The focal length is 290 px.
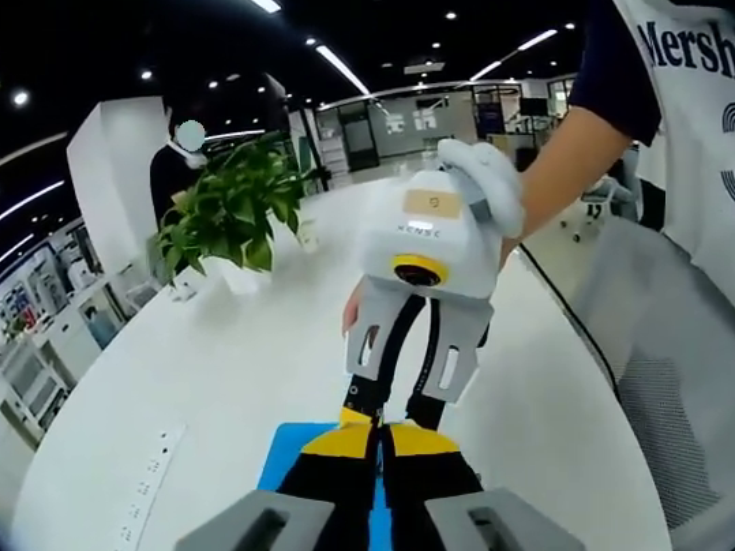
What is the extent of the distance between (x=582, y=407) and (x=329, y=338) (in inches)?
14.68

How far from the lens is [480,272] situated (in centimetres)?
12.5

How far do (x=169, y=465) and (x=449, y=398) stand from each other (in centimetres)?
38.5

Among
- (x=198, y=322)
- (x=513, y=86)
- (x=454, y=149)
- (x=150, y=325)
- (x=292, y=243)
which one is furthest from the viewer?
(x=513, y=86)

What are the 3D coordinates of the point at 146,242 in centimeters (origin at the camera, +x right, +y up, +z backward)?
(-214.7, 36.4, -218.3)

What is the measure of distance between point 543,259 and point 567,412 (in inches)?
80.74

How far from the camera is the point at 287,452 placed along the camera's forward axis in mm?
238

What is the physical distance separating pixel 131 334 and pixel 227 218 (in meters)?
0.541

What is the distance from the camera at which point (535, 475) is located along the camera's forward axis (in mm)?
182

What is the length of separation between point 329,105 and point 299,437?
21.847 ft

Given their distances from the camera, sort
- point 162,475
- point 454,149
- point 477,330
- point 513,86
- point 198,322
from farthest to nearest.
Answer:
point 513,86 > point 198,322 > point 162,475 > point 477,330 > point 454,149

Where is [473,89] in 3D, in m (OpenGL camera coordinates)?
(2.226, 4.066, -4.962)

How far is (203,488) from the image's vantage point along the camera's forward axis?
228 mm

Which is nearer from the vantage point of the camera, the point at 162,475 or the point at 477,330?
the point at 477,330

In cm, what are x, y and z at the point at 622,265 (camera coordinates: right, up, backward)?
(33.5, 2.1, -26.9)

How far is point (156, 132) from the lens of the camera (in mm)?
2415

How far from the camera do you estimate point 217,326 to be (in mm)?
566

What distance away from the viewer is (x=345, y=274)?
25.14 inches

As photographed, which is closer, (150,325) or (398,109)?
(150,325)

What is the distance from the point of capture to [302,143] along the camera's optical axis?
166.6cm

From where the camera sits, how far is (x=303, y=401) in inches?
13.34

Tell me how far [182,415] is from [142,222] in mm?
2830

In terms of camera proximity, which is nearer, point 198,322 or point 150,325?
point 198,322
